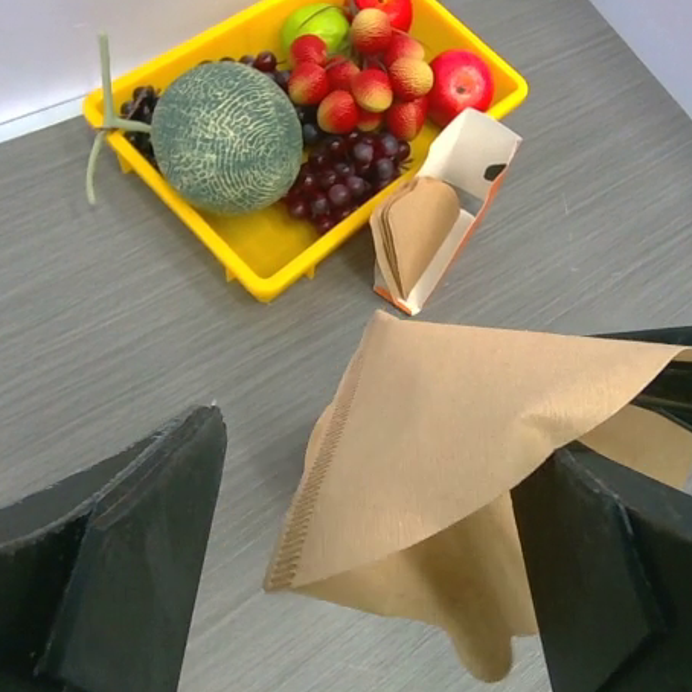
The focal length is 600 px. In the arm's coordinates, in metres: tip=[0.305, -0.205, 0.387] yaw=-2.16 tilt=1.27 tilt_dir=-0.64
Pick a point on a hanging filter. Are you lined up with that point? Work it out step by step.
Hanging filter: pixel (467, 421)
Where the gripper would land if it went straight down: (362, 420)
Error right in the picture ≈ 0.019 m
Error up in the picture ≈ -0.005 m
Picture right, in the arm's axes = (cos(yaw), sin(yaw)) = (cos(-2.16), sin(-2.16)) = (-0.556, -0.831)
Picture up, in the arm's axes = (-sin(yaw), cos(yaw)) = (0.831, -0.556)
Move = error right * picture right + error up * picture up = 0.019 * (-0.556, -0.831) + (-0.005) * (0.831, -0.556) = (-0.015, -0.013) m
Goal = tip + move = (0.305, -0.205) + (-0.015, -0.013) = (0.290, -0.218) m
Length of the move = sqrt((-0.015)^2 + (-0.013)^2) = 0.01985 m
Lined up (within 0.02 m)? 0.01985 < 0.02, so yes
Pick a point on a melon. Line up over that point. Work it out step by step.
Melon: pixel (226, 136)
Where the gripper would land if it went straight down: (362, 420)
Error right in the picture ≈ -0.070 m
Error up in the picture ≈ 0.273 m
Picture right, in the arm's axes = (cos(yaw), sin(yaw)) = (cos(-2.16), sin(-2.16)) = (-0.556, -0.831)
Picture up, in the arm's axes = (-sin(yaw), cos(yaw)) = (0.831, -0.556)
Move = error right * picture right + error up * picture up = -0.070 * (-0.556, -0.831) + 0.273 * (0.831, -0.556) = (0.266, -0.094) m
Goal = tip + move = (0.305, -0.205) + (0.266, -0.094) = (0.571, -0.299) m
Length of the move = sqrt(0.266^2 + (-0.094)^2) = 0.282 m
Already lined up (within 0.02 m)? 0.282 >= 0.02, so no
